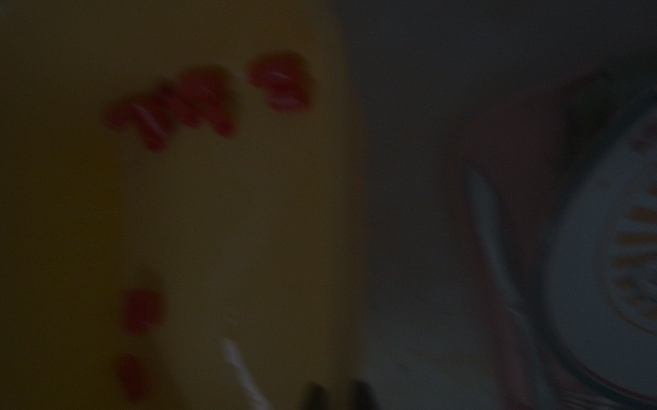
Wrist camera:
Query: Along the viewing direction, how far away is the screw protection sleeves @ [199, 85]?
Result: 5.9 in
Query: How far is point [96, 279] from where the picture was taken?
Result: 6.6 in
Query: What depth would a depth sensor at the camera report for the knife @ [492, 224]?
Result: 6.8 in
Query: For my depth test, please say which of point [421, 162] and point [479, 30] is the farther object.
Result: Point [421, 162]
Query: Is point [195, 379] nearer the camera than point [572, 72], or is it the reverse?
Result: Point [572, 72]
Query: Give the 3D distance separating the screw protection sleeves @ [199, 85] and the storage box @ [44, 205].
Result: 3.4 in
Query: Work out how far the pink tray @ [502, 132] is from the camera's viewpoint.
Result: 6.1 in
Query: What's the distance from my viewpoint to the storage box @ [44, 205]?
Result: 5.7 in
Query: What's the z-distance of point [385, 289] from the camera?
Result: 8.3 in
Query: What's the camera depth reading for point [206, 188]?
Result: 6.5 in
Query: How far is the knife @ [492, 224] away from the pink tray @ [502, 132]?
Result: 1.9 in
